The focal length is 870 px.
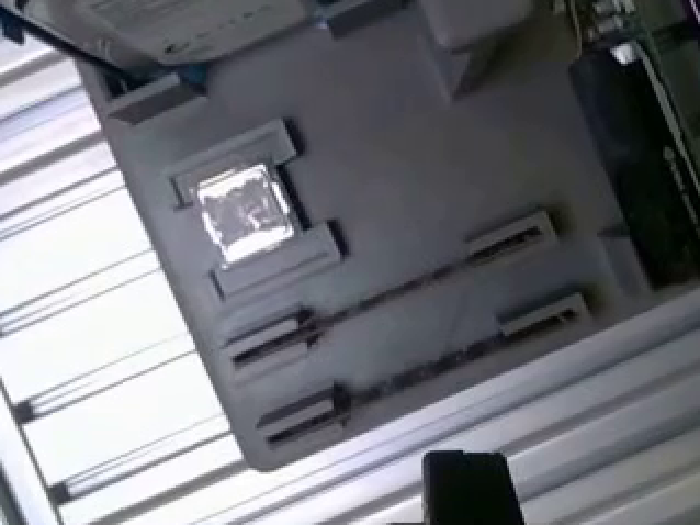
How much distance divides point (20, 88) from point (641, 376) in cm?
29.9

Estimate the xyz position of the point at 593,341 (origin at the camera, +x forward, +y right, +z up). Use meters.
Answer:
(0.374, 0.106, -0.034)

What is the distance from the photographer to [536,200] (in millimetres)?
364

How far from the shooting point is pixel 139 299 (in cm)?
38.8

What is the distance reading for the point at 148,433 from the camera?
0.39 metres

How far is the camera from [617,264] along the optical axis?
36.2 cm

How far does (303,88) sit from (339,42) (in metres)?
0.03

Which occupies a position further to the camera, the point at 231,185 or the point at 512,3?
the point at 231,185

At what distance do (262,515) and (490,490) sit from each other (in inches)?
10.38

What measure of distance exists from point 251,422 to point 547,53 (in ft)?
0.66

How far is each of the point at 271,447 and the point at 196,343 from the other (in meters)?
0.06

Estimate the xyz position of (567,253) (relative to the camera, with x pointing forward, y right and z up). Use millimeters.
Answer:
(365, 93, 4)

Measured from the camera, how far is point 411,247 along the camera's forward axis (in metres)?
0.37

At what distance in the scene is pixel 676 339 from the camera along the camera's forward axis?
1.220 feet

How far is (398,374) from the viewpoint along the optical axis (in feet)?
1.23

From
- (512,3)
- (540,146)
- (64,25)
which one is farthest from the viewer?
(540,146)

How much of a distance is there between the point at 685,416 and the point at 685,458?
18mm

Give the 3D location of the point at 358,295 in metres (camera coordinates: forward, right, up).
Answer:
(0.373, 0.004, -0.014)

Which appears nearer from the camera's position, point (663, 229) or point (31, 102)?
point (663, 229)

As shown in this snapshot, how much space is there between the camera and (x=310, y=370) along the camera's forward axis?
377 millimetres

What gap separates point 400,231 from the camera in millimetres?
370

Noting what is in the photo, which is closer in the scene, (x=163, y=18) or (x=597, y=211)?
(x=163, y=18)

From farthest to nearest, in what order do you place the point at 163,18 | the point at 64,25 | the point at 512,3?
the point at 163,18 > the point at 64,25 > the point at 512,3
